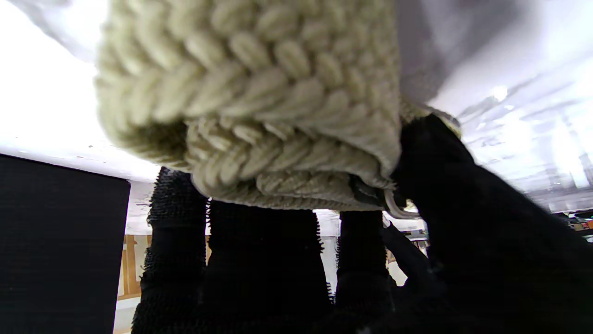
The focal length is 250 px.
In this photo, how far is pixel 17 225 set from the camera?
11.7 centimetres

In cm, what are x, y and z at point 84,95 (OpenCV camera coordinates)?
(-6.8, -2.4, 8.2)

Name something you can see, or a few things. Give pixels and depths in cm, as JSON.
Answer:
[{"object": "black box wall", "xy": [55, 241], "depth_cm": 12.8}]

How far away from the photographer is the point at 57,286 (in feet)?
0.407

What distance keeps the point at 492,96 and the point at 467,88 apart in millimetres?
15

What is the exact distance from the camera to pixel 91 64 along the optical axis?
0.230ft

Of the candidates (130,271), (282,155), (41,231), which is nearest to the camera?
(282,155)

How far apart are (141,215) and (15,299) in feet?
0.587

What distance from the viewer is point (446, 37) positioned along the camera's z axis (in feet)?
0.229

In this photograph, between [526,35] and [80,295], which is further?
[80,295]

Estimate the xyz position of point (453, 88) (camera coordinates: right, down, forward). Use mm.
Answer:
(60, -30, 93)

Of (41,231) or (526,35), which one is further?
(41,231)

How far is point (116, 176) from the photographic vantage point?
0.512 feet

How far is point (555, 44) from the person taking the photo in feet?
0.244

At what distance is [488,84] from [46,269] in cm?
21.1

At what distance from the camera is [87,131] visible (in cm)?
10.4

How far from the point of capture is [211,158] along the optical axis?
63 mm

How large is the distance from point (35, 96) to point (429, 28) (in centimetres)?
12.1
